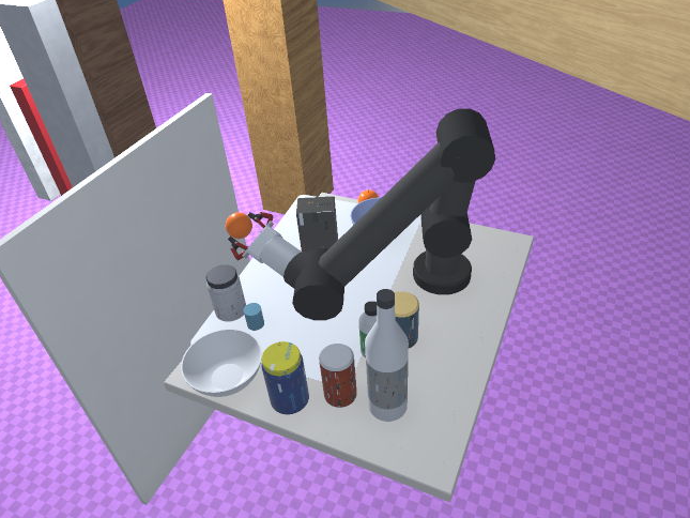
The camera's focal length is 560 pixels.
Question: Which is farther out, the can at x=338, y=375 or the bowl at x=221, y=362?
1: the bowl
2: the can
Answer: 1

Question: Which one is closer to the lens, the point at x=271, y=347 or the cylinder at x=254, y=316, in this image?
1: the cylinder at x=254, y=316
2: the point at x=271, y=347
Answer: 2

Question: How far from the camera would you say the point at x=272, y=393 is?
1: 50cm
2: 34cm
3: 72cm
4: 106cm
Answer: 4

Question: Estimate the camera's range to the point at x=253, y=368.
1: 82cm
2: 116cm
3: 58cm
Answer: 2

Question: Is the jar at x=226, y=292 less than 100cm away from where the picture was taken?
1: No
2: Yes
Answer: 1

